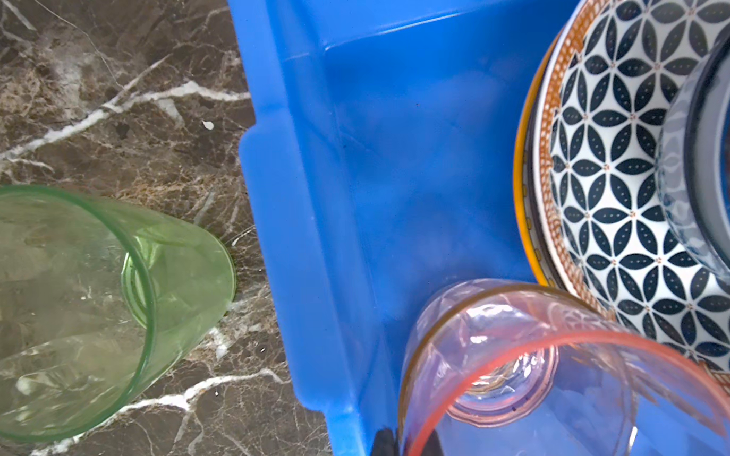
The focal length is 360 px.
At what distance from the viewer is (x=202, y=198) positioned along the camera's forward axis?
0.224 m

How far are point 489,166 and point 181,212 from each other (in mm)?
182

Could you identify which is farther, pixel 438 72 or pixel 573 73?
pixel 438 72

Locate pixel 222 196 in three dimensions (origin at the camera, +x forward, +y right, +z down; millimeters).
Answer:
(223, -82, -17)

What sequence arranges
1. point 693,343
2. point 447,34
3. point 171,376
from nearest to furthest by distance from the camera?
point 693,343 → point 447,34 → point 171,376

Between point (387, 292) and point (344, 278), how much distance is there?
68 mm

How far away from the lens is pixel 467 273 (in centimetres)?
20.2

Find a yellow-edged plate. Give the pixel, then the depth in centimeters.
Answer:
[521, 194], 16.6 centimeters

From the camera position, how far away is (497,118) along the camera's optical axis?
0.201m

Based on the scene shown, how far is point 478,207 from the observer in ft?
0.662

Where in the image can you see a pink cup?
(560,427)

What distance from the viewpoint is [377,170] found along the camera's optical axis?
0.208 m

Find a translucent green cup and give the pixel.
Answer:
(63, 310)

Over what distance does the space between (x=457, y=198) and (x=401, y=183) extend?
33mm

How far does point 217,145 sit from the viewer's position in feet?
0.731

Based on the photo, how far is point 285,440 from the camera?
21.9 centimetres

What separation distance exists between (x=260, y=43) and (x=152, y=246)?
0.079 meters

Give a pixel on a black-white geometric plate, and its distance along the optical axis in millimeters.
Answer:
(610, 194), 170 millimeters

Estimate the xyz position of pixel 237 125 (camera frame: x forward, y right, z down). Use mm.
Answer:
(222, -73, -55)

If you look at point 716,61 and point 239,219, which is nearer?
point 716,61

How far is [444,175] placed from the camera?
20.4cm
